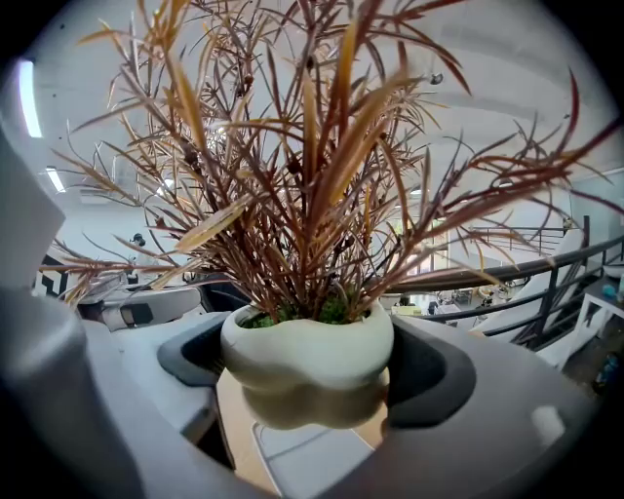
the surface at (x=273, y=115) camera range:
219 centimeters
